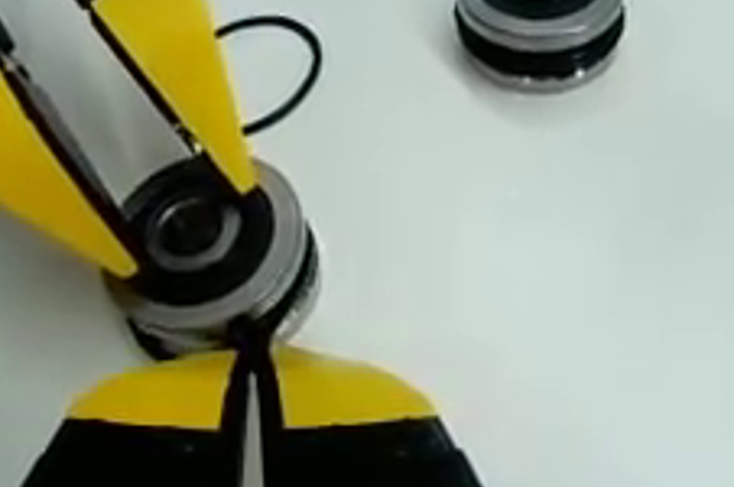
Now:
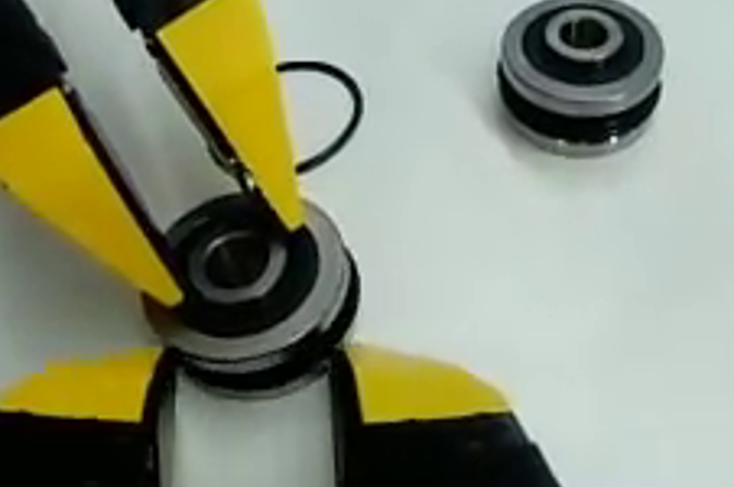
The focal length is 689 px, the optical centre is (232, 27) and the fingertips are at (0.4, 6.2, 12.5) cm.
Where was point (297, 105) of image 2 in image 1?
[242, 64]
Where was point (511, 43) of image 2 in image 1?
out of view
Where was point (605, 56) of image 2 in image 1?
out of view
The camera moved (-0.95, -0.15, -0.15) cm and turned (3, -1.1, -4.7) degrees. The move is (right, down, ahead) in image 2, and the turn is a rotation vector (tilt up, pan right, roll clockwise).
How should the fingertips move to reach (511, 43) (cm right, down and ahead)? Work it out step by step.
Same point in image 1: out of view, so can't triangulate
Depth ≈ 15.9 cm
Right of the camera ≈ 6.8 cm
Down from the camera ≈ 0.4 cm
Offset = (right, down, depth) - fingertips = (6.8, 0.4, 15.9) - (0.4, 6.2, 12.5) = (6.4, -5.8, 3.4) cm
Is that point where the fingertips would close? no
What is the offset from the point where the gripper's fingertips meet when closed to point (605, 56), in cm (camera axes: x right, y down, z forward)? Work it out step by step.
Same point in image 1: out of view, so can't triangulate
Depth ≈ 14.2 cm
Right of the camera ≈ 8.6 cm
Down from the camera ≈ 0.7 cm
Offset = (right, down, depth) - fingertips = (8.6, 0.7, 14.2) - (0.4, 6.2, 12.5) = (8.2, -5.5, 1.7) cm
Is that point where the fingertips would close? no
